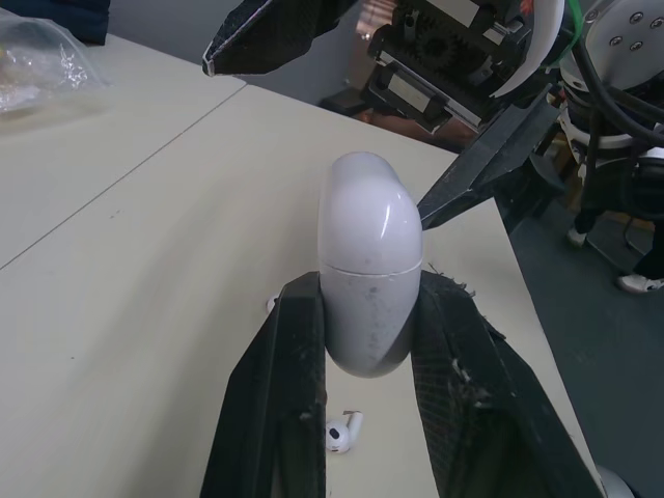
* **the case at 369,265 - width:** 0.020 meters.
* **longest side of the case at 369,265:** 0.048 meters.
